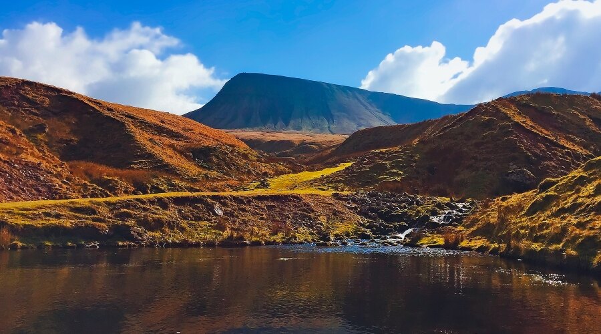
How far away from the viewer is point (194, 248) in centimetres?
5550

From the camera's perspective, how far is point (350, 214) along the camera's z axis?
240ft

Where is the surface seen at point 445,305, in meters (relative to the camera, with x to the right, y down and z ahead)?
(8.74, 8.34, 27.50)

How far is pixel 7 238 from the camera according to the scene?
49.9 m

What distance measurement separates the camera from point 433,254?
51.9 meters

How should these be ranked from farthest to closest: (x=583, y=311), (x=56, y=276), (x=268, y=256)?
(x=268, y=256)
(x=56, y=276)
(x=583, y=311)

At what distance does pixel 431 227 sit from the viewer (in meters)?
66.4

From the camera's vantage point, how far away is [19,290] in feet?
98.5

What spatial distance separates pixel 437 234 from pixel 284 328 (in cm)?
4569

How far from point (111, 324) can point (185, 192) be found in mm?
52957

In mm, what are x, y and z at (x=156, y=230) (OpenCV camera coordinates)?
(-18404, 8070, 58438)

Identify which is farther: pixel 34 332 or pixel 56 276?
pixel 56 276

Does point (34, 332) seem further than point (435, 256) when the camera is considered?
No

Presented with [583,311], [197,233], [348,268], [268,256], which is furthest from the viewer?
[197,233]

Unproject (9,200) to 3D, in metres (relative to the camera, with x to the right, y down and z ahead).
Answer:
(-39.38, 4.48, 61.88)

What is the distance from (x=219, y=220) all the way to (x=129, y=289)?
32609mm

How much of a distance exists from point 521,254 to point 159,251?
126 ft

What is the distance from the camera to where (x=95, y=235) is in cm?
5447

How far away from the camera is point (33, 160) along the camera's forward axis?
246ft

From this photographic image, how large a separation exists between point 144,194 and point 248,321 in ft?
189

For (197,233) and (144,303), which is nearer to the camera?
(144,303)

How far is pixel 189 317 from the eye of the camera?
970 inches

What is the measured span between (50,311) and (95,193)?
50180 mm
